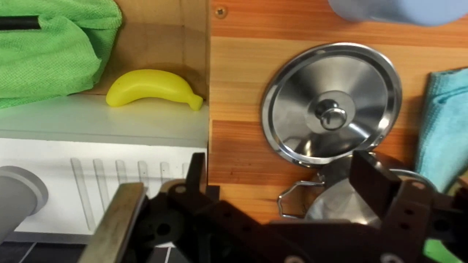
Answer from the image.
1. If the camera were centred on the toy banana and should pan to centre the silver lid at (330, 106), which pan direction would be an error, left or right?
Left.
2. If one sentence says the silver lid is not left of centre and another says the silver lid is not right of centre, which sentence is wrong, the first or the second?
The second.
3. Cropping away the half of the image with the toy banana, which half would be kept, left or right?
Right.
